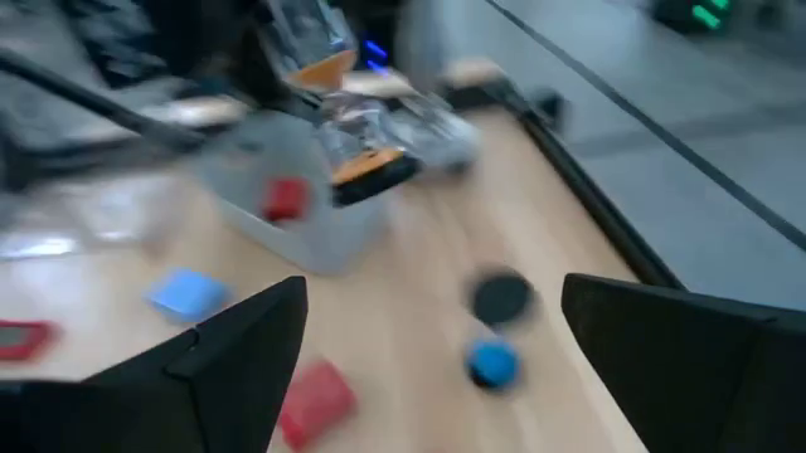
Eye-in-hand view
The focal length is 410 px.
- gripper-frame in-plane end effector move to the blue plug block at (189, 296): 213 millimetres left, then 144 millimetres down.
- remaining end effector advance to the blue plug block at (189, 296): 245 millimetres.
